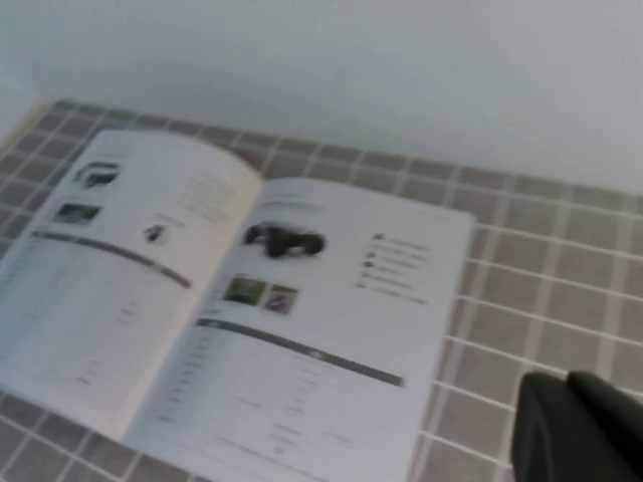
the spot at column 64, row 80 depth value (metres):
0.784
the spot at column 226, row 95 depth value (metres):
0.665
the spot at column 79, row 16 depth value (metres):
0.665
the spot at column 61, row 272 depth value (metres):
0.534
